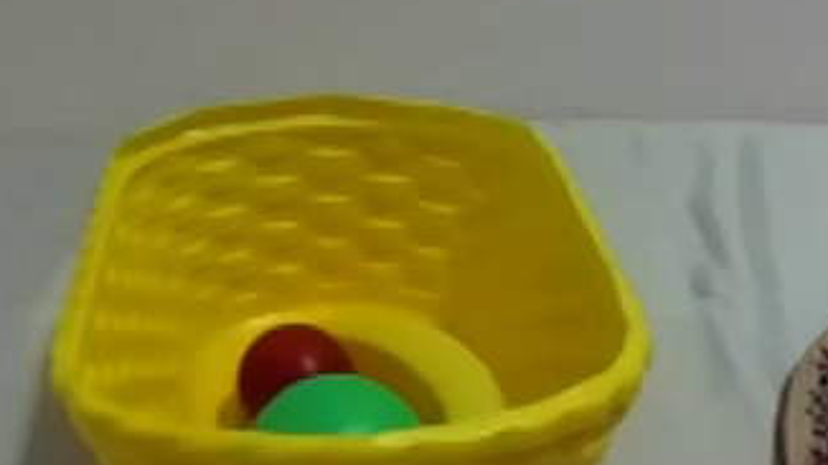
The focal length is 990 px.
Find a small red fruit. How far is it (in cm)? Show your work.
Pixel: (293, 351)
Opposite edges: (239, 382), (334, 340)
Apparent size = √((334 − 239)² + (382 − 340)²) = 104 px
True size ≈ 4.3 cm
Depth = focal length × true size / apparent size = 990 × 4.3 / 104 = 40.9 cm
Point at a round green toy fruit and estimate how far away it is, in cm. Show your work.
Pixel: (339, 405)
Opposite edges: (270, 404), (405, 404)
Apparent size = 405 − 270 = 135 px
True size ≈ 4.9 cm
Depth = focal length × true size / apparent size = 990 × 4.9 / 135 = 35.9 cm
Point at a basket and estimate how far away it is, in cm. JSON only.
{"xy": [328, 209], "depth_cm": 46.6}
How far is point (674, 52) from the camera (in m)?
0.67
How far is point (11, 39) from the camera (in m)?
0.68
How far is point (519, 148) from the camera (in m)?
0.42
